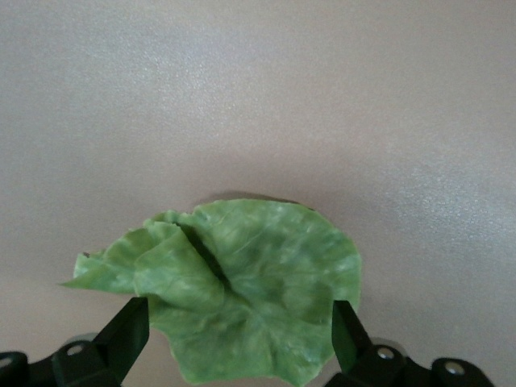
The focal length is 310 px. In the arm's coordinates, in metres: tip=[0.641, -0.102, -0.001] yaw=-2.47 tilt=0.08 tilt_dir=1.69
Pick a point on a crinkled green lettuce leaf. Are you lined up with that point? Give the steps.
Crinkled green lettuce leaf: pixel (240, 277)
Where the gripper would land: (240, 315)
Error right in the image ≈ 0.001 m
Error up in the image ≈ 0.022 m
Image right, in the arm's axes = (cos(yaw), sin(yaw)) = (cos(-2.47), sin(-2.47)) = (-0.783, -0.622)
Image up, in the arm's axes = (-sin(yaw), cos(yaw)) = (0.622, -0.783)
Move = error right · image right + error up · image up = 0.001 · (-0.783, -0.622) + 0.022 · (0.622, -0.783) = (0.013, -0.018) m
Target = tip + move = (0.641, -0.102) + (0.013, -0.018) = (0.654, -0.120) m
Distance to move = √(0.013² + (-0.018)²) = 0.022 m
Lined up (within 0.02 m)? 0.022 ≥ 0.02, so no
